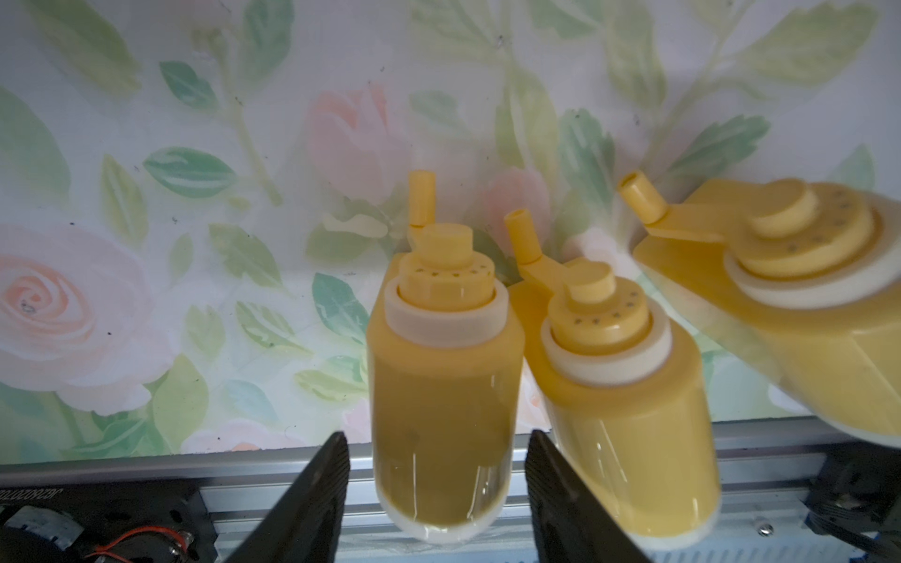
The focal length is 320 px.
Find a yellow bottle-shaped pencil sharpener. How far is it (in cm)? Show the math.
Location: (614, 360)
Edges: (545, 399), (695, 344)
Span in the image = √((695 − 545)² + (399 − 344)²) = 160 px
Real span ≈ 4.3 cm
Depth = focal length × real span / span in the image = 320 × 4.3 / 160 = 8.6 cm
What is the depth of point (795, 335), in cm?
8.8
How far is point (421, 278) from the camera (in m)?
0.080
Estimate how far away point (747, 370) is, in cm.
18.3
